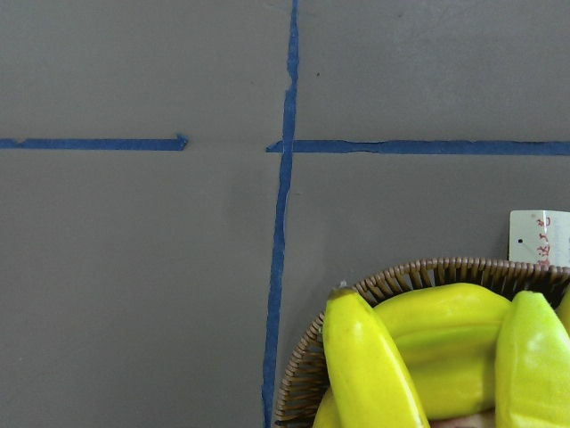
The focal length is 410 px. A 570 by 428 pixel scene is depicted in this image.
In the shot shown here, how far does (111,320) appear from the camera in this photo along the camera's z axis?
1.158 feet

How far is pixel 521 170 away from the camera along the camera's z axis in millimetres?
283

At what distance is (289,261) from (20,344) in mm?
264

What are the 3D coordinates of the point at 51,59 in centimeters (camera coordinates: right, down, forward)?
(-22.5, -14.7, 39.3)

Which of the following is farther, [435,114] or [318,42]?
[318,42]

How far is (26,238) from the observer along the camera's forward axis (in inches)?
15.06

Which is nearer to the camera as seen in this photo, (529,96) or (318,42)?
(529,96)

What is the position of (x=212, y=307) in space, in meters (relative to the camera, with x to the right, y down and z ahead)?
(-0.059, 0.076, 0.331)

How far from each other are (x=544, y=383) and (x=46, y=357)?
0.380 metres

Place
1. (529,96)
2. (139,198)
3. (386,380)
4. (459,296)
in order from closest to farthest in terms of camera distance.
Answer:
(386,380) → (459,296) → (529,96) → (139,198)

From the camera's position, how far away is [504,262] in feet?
0.788

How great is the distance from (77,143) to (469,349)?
35.6cm

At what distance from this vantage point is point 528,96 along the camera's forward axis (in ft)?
0.940

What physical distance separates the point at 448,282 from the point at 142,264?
0.795ft

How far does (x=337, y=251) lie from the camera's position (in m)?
0.310

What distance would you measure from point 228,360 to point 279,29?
0.269 meters

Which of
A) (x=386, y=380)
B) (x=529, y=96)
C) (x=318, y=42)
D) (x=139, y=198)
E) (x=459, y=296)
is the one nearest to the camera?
(x=386, y=380)

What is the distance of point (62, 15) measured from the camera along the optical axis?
0.394 metres

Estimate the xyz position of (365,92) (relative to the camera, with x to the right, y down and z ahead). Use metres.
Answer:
(0.061, -0.092, 0.315)

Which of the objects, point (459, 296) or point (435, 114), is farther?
point (435, 114)

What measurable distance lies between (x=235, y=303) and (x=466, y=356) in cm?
17.4

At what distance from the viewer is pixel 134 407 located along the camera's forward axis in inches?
13.42

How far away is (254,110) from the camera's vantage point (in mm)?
336
